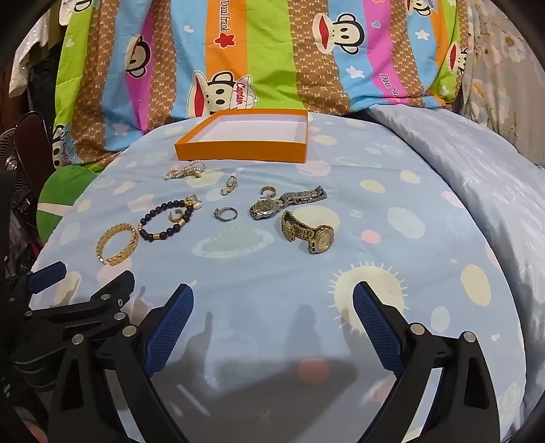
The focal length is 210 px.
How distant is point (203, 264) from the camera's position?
0.573ft

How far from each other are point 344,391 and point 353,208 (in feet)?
0.584

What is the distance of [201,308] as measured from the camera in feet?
0.479

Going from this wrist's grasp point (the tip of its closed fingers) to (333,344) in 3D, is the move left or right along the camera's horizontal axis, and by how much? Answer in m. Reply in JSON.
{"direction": "right", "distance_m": 0.040}

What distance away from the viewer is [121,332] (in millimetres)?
62

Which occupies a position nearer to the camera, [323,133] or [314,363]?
[314,363]

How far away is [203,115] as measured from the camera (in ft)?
1.774

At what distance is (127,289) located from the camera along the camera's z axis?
0.119m

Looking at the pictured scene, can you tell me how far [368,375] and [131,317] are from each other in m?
0.186

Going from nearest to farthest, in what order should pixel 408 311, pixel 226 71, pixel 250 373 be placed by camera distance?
1. pixel 250 373
2. pixel 408 311
3. pixel 226 71

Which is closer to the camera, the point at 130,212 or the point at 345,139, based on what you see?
the point at 130,212

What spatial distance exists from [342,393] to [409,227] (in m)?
0.177

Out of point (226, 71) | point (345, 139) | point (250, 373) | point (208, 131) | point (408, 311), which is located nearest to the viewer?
point (250, 373)

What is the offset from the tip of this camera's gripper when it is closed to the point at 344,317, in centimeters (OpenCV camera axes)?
(5.0, 2.7, 0.9)

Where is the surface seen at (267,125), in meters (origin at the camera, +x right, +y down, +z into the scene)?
(-0.012, -0.220, 0.409)

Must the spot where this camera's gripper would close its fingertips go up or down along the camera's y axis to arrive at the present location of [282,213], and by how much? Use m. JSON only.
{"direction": "up", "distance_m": 0.052}

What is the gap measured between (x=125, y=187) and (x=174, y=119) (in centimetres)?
38.9

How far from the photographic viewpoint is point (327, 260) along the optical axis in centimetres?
17.4

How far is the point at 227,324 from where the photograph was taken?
0.452 feet

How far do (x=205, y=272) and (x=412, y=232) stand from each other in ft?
0.686

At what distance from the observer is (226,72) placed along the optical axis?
0.500 meters

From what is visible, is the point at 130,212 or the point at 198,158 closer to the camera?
the point at 130,212

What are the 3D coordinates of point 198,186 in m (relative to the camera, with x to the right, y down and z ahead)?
(-0.097, -0.055, 0.256)

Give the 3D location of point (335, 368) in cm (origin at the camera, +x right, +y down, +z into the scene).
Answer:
(4.0, 9.1, 11.3)

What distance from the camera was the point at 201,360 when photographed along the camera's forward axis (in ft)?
0.388

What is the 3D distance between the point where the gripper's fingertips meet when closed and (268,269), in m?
0.041

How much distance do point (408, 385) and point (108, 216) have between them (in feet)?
1.099
